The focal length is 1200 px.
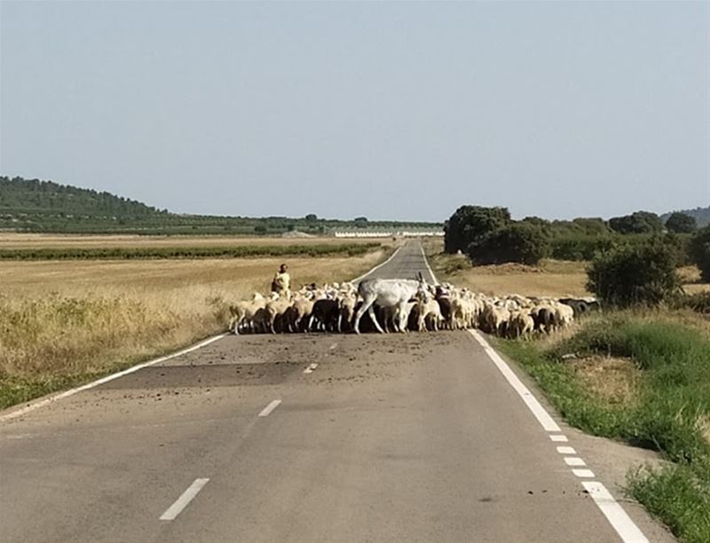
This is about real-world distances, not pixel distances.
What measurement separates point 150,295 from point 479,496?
2788 centimetres

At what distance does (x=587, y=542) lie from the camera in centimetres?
841

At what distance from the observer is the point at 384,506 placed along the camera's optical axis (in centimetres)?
969

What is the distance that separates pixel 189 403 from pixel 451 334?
13.5 m

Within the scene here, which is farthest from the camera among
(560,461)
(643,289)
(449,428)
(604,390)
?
(643,289)

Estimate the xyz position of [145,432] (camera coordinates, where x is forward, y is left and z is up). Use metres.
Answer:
(14.09, 2.46, -1.89)

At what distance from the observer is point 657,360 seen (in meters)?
21.8

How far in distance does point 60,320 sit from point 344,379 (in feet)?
32.7

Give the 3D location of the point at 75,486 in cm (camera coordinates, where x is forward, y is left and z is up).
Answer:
(1073, 250, -193)

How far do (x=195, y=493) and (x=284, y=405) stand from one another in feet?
19.8

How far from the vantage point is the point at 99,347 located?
25.4 m

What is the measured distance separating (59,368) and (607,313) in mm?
15985

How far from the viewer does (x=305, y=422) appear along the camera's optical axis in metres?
14.4

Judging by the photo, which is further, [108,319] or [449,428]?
[108,319]

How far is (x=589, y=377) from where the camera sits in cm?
2031

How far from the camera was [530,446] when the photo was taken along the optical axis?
41.3 ft

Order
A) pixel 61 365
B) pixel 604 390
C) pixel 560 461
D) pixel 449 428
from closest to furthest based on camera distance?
pixel 560 461, pixel 449 428, pixel 604 390, pixel 61 365

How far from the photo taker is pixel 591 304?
37469 mm

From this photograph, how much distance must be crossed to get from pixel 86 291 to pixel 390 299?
12890 mm

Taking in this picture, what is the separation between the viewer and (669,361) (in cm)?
2184

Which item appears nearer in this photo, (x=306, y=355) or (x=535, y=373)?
(x=535, y=373)

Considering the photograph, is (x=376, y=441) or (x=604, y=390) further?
(x=604, y=390)

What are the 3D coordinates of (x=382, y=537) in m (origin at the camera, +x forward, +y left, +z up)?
(8.63, -0.19, -1.91)
